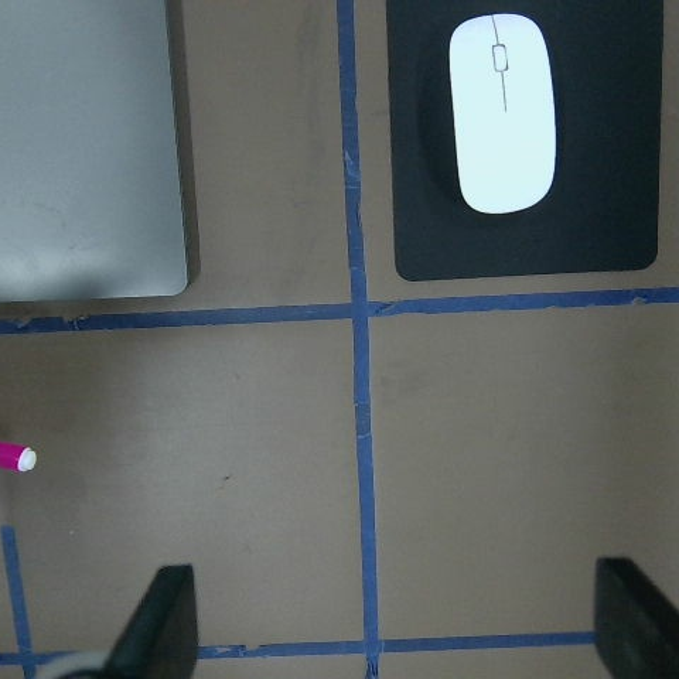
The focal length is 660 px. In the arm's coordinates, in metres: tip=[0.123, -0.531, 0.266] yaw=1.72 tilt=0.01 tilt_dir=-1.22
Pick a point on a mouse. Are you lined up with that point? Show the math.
Mouse: pixel (502, 115)
Where the gripper would land: (365, 380)
Error right in the image ≈ 0.081 m
Error up in the image ≈ 0.159 m
Image right, in the arm's axes = (cos(yaw), sin(yaw)) = (cos(1.72), sin(1.72)) = (-0.149, 0.989)
Image up, in the arm's axes = (-sin(yaw), cos(yaw)) = (-0.989, -0.149)
Move = error right × image right + error up × image up = 0.081 × (-0.149, 0.989) + 0.159 × (-0.989, -0.149) = (-0.169, 0.056) m
Target = tip + move = (0.123, -0.531) + (-0.169, 0.056) = (-0.046, -0.475) m
Distance to move = √((-0.169)² + 0.056²) = 0.178 m
Lined up (within 0.02 m)? 0.178 ≥ 0.02, so no
